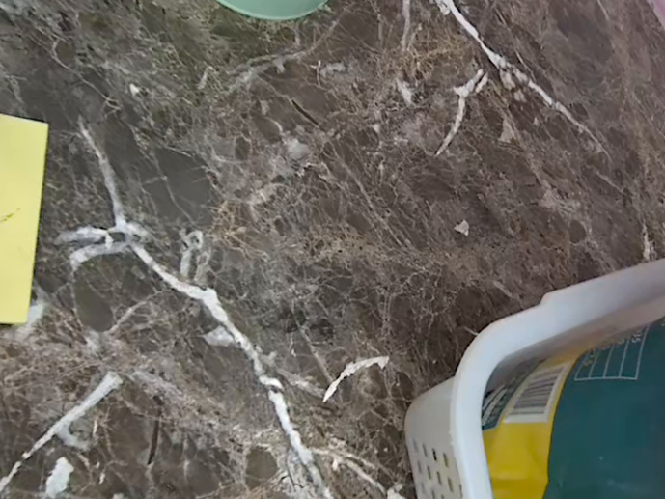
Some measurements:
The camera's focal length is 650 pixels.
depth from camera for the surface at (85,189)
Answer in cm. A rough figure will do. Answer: The z-distance from the camera to the surface at (85,189) is 30 cm.
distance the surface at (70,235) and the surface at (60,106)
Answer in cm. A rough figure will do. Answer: The vector from the surface at (70,235) to the surface at (60,106) has a length of 5 cm.
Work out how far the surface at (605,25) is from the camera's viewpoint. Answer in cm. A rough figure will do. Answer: In camera coordinates, the surface at (605,25) has a depth of 48 cm.
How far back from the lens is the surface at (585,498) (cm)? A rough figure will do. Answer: Measured from the camera, the surface at (585,498) is 24 cm away.
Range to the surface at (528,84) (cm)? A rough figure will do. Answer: From the lens, the surface at (528,84) is about 43 cm away.
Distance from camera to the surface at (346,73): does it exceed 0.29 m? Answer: yep
